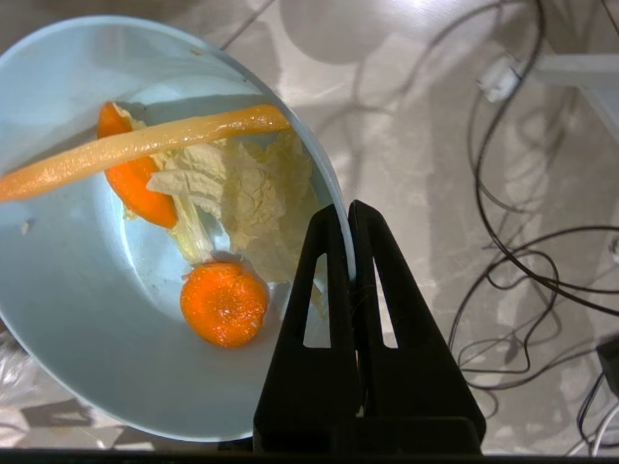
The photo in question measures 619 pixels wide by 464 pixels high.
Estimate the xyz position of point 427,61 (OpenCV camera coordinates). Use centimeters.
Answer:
(15.0, -21.7, 52.4)

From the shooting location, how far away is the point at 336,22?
1.660 ft

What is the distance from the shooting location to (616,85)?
323 mm

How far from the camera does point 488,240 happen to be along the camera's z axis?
61.4 centimetres

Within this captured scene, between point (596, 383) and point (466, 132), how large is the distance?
52.3 cm

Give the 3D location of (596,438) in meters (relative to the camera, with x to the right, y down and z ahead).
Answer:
(0.536, 0.386, 0.759)

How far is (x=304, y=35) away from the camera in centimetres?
51.1

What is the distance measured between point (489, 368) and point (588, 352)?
0.558 feet

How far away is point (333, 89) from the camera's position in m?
0.535

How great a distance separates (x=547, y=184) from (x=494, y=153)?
9.5 centimetres

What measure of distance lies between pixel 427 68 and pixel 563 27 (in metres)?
0.174

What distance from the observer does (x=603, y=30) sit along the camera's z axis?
1.690 ft

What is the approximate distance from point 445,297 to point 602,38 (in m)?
0.405

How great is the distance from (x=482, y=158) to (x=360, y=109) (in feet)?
0.606

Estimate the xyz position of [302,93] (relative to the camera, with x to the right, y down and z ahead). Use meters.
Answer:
(-0.009, -0.180, 0.536)

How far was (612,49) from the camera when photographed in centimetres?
52.4

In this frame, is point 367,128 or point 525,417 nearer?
point 367,128

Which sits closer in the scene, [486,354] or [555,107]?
[555,107]

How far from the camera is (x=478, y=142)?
0.562 meters

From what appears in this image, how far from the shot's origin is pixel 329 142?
1.839ft
